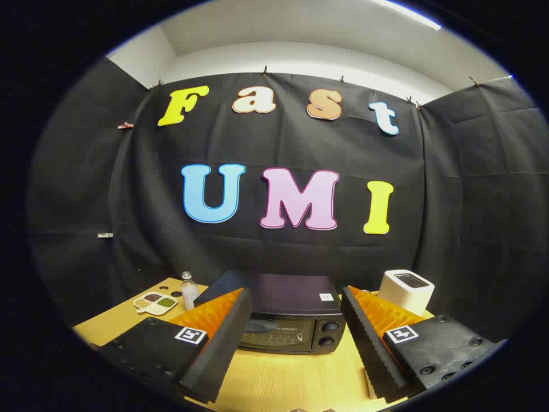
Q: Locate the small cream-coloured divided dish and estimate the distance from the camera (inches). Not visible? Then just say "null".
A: (155, 302), 19.1 inches
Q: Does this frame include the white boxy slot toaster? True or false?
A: True.
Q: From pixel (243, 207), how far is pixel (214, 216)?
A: 5.7 inches.
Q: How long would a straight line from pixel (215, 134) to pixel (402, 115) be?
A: 46.8 inches.
